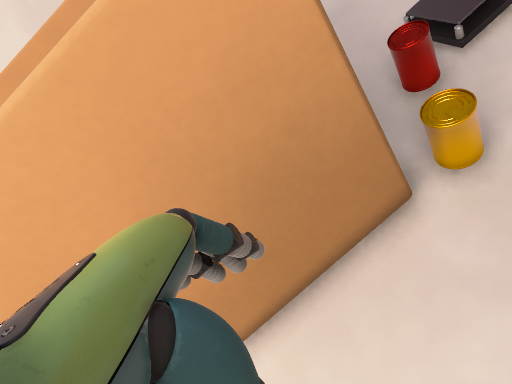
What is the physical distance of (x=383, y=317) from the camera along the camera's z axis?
0.401 metres

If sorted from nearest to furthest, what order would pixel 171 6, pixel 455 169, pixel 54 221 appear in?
pixel 171 6
pixel 54 221
pixel 455 169

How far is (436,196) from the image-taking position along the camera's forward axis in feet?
1.442

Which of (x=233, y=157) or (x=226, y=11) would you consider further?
(x=233, y=157)

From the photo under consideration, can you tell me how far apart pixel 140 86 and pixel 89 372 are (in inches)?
8.11

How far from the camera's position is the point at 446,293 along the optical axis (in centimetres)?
37.5

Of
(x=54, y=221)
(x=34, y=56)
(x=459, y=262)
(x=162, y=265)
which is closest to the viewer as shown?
(x=162, y=265)

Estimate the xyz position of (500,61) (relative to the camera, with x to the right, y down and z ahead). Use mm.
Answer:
(377, -201, 487)

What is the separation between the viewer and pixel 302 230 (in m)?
0.398

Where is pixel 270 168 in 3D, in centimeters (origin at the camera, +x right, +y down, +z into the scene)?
(1.5, -2.4, 32.2)

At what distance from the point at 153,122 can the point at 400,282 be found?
1.172 feet

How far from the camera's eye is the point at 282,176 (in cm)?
33.4

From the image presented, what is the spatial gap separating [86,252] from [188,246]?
0.216 m

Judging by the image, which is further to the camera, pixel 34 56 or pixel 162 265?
pixel 34 56

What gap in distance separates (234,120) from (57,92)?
0.131 metres

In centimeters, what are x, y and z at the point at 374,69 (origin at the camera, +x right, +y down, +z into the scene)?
(24.0, -24.8, 64.0)

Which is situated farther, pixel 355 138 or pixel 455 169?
pixel 455 169

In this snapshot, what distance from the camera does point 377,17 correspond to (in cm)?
72.0

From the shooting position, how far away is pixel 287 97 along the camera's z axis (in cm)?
28.4

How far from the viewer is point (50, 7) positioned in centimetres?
189.3

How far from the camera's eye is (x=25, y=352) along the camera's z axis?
68 millimetres

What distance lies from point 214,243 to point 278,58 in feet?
0.570

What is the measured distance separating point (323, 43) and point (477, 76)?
1.227 feet
